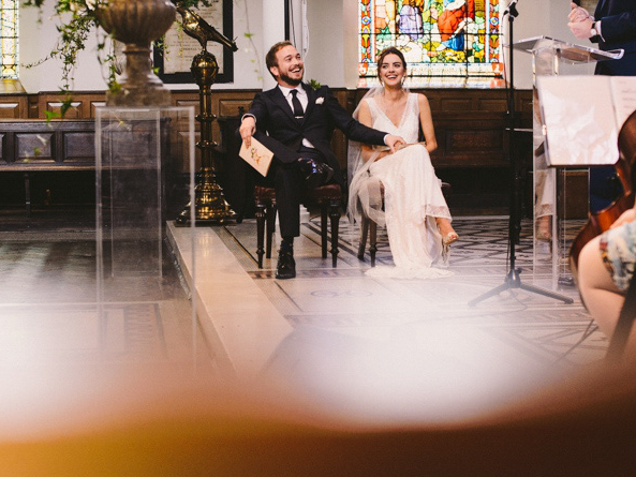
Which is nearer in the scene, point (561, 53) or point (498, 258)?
point (561, 53)

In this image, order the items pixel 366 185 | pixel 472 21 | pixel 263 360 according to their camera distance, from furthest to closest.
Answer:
pixel 472 21
pixel 366 185
pixel 263 360

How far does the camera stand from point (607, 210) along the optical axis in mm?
2070

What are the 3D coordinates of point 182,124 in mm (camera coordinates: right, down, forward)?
(-447, -376, 2930)

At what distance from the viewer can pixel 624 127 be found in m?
2.04

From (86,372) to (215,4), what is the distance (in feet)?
35.2

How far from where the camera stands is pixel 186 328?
384 cm

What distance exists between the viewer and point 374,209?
527 centimetres

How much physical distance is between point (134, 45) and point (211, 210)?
496cm

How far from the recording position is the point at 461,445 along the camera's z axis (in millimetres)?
557

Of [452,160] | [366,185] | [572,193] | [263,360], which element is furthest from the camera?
[452,160]

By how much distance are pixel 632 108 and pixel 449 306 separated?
113cm

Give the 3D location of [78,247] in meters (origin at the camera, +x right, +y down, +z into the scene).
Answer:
(-1.80, 0.06, 6.69)

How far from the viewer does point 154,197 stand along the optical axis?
2958 millimetres

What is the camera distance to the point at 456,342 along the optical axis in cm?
320

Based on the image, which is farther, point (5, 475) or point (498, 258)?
point (498, 258)

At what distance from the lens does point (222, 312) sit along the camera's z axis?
371cm

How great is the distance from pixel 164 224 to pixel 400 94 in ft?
9.24

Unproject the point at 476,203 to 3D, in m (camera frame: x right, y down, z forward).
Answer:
(1.82, -0.41, 10.21)

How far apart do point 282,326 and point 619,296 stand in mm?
1700

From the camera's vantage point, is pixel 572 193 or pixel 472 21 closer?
pixel 572 193

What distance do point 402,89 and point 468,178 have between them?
4.89 metres

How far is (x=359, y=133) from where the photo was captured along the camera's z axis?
17.2 ft
